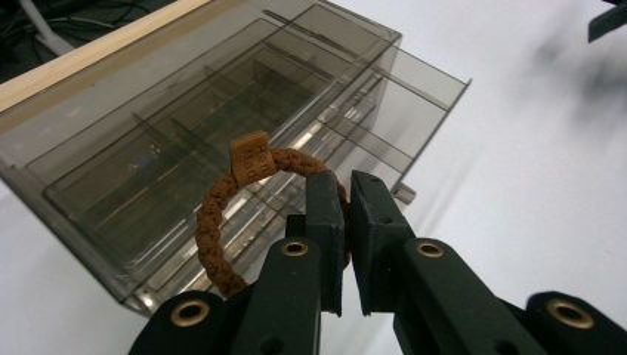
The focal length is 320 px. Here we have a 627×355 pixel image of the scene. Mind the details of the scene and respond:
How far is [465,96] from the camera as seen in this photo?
1.164 ft

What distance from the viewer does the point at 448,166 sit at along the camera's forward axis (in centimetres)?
30.4

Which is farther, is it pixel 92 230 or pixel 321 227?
pixel 92 230

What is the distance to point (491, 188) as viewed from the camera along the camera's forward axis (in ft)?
0.963

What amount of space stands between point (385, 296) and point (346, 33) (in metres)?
0.210

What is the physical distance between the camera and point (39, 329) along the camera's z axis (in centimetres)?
21.1

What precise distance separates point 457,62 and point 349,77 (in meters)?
0.246

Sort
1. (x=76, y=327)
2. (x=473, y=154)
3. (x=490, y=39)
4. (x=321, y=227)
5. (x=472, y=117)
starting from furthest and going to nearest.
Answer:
(x=490, y=39) → (x=472, y=117) → (x=473, y=154) → (x=76, y=327) → (x=321, y=227)

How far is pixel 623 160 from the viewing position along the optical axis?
1.056ft

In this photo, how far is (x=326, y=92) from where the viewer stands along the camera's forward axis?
19.4 cm

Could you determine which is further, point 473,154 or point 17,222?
point 473,154

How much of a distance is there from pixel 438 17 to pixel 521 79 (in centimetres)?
13.8

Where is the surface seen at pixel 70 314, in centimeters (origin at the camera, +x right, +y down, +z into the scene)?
(-16.6, 9.3, 21.7)

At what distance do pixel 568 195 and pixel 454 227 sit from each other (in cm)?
12.2

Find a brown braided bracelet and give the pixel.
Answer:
(222,215)

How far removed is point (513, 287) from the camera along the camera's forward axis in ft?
0.810

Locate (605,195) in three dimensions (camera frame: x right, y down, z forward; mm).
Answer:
(273, 17, 297)

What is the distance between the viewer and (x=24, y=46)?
1326 mm
